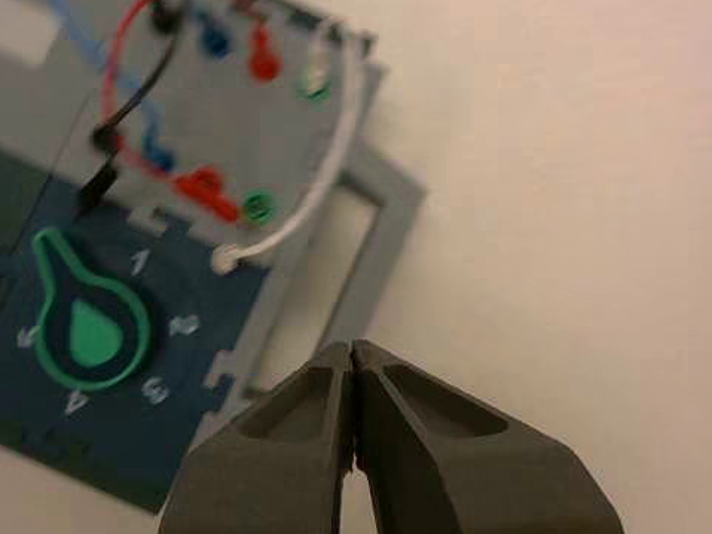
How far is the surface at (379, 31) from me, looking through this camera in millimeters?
About 353 mm.
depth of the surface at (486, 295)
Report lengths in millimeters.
Approximately 350 mm.
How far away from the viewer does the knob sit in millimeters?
Around 230 mm.
